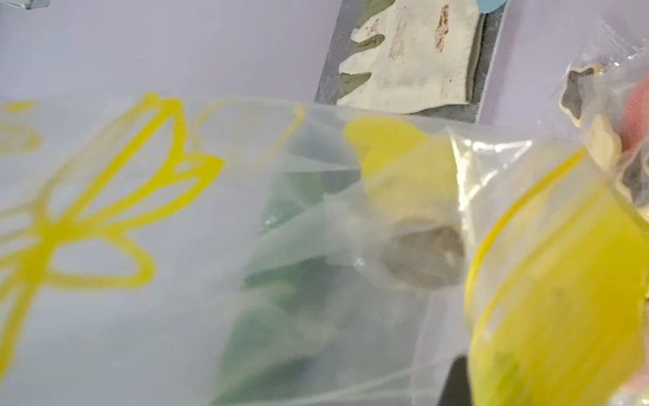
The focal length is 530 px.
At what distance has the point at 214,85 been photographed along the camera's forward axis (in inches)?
28.43

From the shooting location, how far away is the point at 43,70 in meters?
0.685

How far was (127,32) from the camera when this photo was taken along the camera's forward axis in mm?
690

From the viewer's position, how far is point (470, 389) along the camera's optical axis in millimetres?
85

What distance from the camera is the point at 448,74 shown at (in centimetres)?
36.8

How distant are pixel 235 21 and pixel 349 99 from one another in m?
0.240

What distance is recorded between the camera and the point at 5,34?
66.6 centimetres

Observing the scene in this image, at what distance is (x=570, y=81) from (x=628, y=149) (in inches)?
2.50

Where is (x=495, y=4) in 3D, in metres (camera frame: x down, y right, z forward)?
(-0.112, 0.103, 0.297)

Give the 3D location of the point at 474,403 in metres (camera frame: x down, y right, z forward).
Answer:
(0.027, 0.023, 0.082)

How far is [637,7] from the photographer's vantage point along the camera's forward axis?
0.690 feet

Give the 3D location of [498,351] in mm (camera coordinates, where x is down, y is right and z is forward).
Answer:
(21, 27, 83)

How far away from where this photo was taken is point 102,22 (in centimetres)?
68.2

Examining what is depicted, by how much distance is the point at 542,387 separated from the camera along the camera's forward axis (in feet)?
0.260
